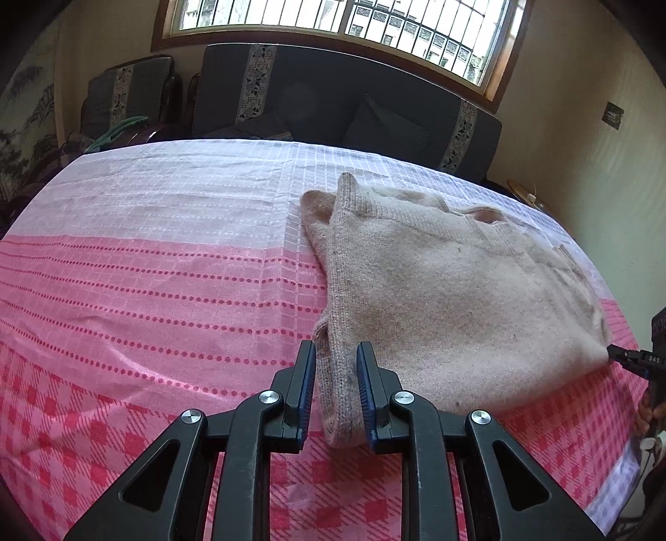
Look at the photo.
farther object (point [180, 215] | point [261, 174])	point [261, 174]
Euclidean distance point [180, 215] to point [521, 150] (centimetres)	202
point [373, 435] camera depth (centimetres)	7
